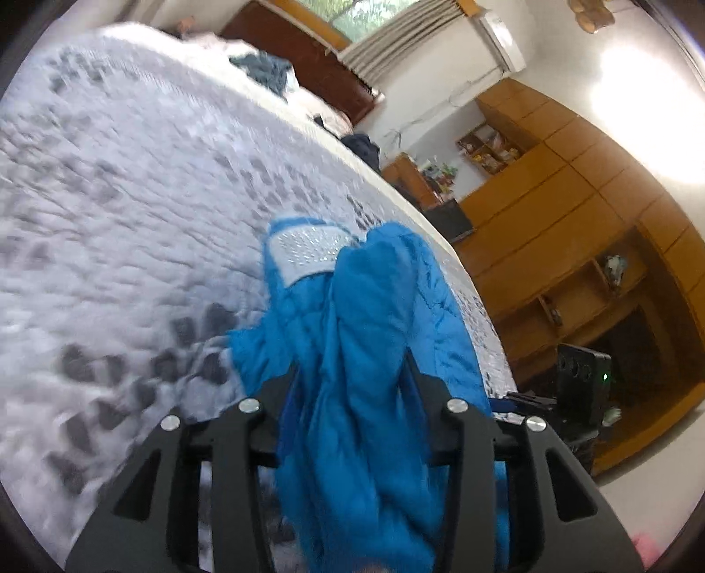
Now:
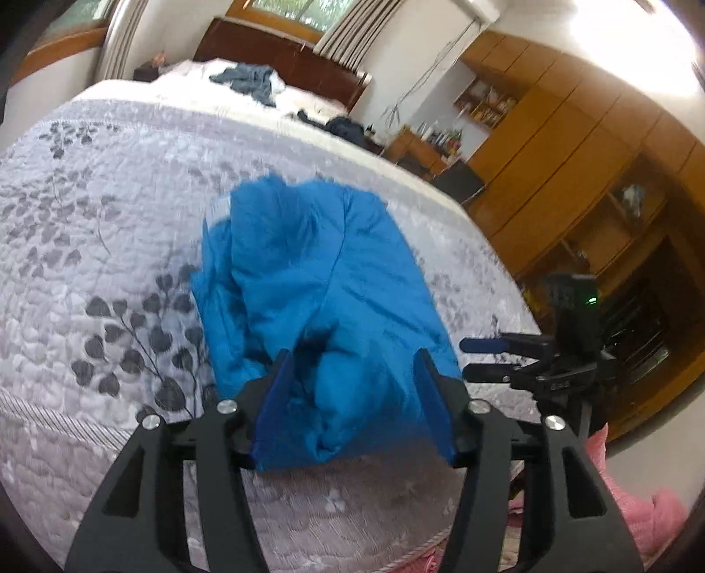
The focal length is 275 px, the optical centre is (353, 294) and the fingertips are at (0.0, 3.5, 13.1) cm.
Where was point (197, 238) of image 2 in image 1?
[228, 264]
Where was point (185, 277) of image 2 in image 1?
[214, 326]
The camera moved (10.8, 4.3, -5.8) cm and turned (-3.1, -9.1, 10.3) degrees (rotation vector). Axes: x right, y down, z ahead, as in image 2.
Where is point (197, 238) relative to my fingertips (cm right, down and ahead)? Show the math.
Same point in image 1: (228, 264)
Lens distortion: too large to triangulate
Estimated depth ≈ 27.8 cm
Right of the camera ≈ -18.2 cm
Down from the camera ≈ -6.5 cm
Offset = (right, down, depth) - fingertips = (-18.2, -6.5, 27.8) - (0.0, 3.5, 13.1) = (-18.2, -10.0, 14.7) cm
Would closing now pinch that exact spot? no
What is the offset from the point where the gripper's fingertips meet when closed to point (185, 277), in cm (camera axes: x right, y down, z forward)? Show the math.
Same point in image 1: (214, 326)
Lens distortion: too large to triangulate
Estimated depth ≈ 24.1 cm
Right of the camera ≈ -17.1 cm
Down from the camera ≈ -1.7 cm
Offset = (right, down, depth) - fingertips = (-17.1, -1.7, 24.1) - (0.0, 3.5, 13.1) = (-17.1, -5.2, 11.0) cm
Would closing now pinch that exact spot? no
